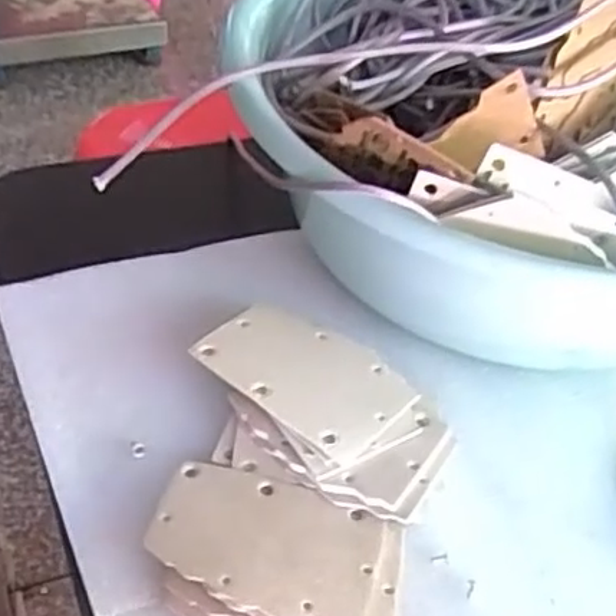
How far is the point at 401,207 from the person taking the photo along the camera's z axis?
0.997 feet

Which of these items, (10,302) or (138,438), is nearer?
(138,438)

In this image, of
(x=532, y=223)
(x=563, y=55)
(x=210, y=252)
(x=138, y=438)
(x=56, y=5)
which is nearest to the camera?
(x=532, y=223)

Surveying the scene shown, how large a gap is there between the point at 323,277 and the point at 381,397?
98 millimetres

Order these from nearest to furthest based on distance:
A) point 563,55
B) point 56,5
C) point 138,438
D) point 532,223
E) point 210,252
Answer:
point 532,223 < point 138,438 < point 563,55 < point 210,252 < point 56,5

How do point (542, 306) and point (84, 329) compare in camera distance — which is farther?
point (84, 329)

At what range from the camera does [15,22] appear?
195.4 centimetres

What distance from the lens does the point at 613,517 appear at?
1.074 feet

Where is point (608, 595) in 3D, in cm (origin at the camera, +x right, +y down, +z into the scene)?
(11.6, 11.0, 30.3)

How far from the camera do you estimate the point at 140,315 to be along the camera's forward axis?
1.285ft

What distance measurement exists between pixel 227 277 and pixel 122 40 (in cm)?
168.9

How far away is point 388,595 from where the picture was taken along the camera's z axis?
0.961ft

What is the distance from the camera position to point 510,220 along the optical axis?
30.2 cm

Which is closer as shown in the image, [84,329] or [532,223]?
[532,223]

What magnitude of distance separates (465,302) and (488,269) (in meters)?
0.03

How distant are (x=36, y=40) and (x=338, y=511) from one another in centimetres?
181.7

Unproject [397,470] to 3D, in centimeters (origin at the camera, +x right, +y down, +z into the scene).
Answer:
(3.5, 6.4, 32.0)

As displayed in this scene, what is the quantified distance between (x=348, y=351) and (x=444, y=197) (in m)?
0.08

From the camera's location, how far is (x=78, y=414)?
0.34m

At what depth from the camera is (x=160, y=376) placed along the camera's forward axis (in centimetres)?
36.3

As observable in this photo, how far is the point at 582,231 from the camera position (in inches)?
12.17

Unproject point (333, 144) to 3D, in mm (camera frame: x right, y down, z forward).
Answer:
(11, -63, 341)

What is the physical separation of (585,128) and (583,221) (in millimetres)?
93
